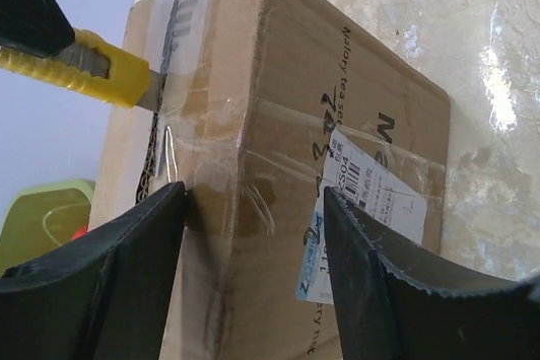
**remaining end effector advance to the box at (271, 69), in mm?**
33

